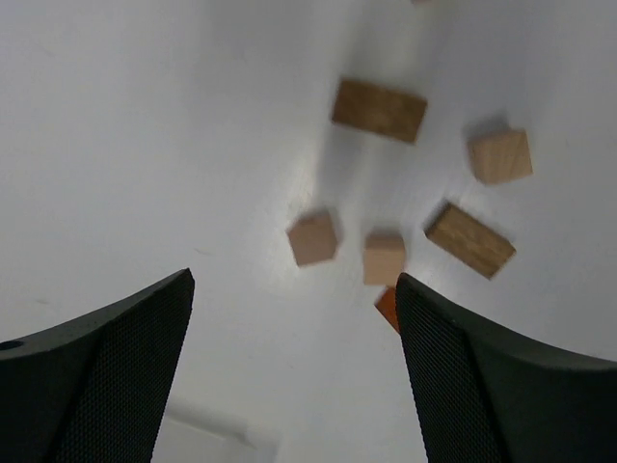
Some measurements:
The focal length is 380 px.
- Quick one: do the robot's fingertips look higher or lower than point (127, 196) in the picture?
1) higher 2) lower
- 2
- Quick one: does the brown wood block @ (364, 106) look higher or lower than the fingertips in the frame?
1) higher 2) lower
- 1
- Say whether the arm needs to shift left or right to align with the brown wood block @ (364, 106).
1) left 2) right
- 2
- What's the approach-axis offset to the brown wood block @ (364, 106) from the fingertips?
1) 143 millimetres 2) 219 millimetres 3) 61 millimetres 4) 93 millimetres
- 1
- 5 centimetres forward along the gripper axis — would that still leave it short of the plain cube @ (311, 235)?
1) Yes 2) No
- 1
